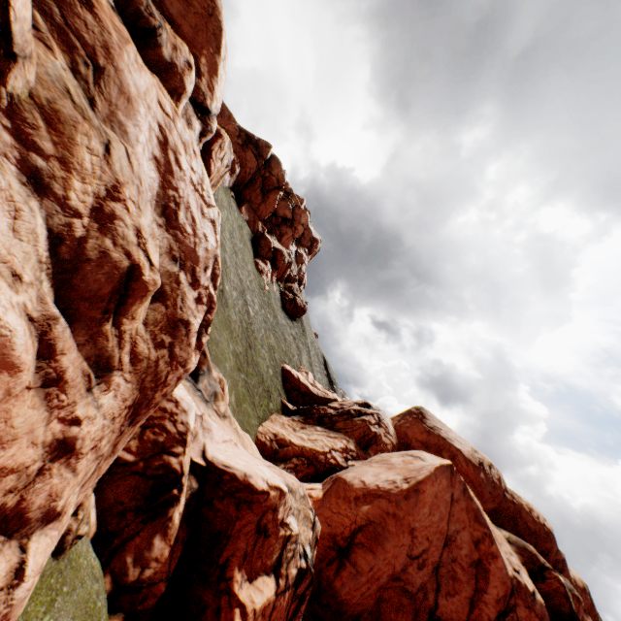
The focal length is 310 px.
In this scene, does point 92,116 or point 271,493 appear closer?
point 92,116

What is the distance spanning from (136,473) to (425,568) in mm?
21782

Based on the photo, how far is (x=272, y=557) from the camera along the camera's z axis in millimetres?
10500

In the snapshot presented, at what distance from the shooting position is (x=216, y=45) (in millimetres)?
7227

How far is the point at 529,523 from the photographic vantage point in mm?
32750

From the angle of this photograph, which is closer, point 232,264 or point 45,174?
point 45,174

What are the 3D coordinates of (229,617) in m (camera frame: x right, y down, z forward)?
(-2.19, 8.31, 8.40)

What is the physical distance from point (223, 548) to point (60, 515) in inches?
292

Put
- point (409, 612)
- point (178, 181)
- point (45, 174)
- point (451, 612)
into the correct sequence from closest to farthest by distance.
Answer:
point (45, 174)
point (178, 181)
point (409, 612)
point (451, 612)

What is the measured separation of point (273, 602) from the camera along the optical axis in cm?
998

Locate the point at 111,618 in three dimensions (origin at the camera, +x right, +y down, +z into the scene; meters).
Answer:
(-4.15, 6.41, 6.46)

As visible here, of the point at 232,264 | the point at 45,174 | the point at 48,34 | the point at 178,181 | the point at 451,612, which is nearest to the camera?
the point at 45,174

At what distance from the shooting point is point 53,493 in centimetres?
301

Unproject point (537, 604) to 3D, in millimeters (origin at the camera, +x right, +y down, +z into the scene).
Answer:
(16965, 21979, 23250)

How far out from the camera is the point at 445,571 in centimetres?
2134

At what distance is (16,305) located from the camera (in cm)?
223

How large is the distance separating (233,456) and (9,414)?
10146mm

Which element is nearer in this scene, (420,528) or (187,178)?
(187,178)

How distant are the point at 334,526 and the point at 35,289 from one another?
21.5 metres

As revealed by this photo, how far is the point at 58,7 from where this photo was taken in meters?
2.79

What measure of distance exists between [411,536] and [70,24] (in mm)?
25373

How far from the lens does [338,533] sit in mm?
18422

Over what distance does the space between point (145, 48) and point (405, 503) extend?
23.1m
